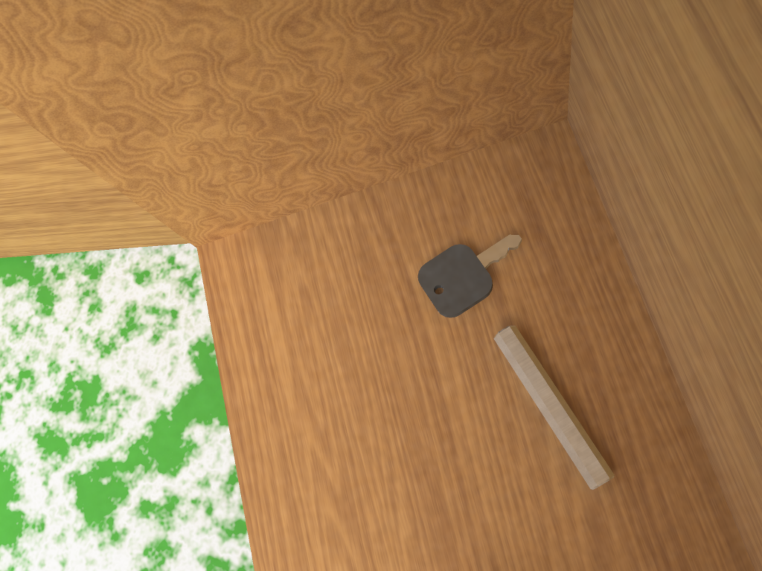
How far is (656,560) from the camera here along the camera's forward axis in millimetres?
239

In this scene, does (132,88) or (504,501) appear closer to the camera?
(132,88)

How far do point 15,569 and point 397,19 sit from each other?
11.02 inches

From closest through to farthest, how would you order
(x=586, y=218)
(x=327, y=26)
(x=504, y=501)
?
(x=327, y=26)
(x=504, y=501)
(x=586, y=218)

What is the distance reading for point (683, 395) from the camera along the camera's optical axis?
251mm

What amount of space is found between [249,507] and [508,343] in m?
0.12

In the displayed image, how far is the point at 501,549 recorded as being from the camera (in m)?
0.25

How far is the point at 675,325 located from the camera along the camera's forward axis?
0.23 m

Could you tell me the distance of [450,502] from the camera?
26.0 cm

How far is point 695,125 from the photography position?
159mm

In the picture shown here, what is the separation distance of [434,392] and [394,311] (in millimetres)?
37

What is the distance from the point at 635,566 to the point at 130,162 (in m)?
0.23

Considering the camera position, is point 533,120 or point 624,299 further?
point 533,120

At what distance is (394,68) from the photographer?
235 millimetres

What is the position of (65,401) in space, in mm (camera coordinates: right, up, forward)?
(-147, -54, 325)

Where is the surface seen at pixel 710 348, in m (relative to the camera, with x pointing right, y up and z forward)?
(0.095, -0.018, 0.202)

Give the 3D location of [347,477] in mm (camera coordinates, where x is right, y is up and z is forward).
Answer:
(-13, -75, 271)

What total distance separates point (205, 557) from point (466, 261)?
0.16m

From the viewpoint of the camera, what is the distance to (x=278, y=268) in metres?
0.30

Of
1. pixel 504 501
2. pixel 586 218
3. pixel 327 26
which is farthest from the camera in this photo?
pixel 586 218

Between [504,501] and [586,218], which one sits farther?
[586,218]

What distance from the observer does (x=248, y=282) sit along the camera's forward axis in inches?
12.02

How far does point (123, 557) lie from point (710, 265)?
0.843 feet
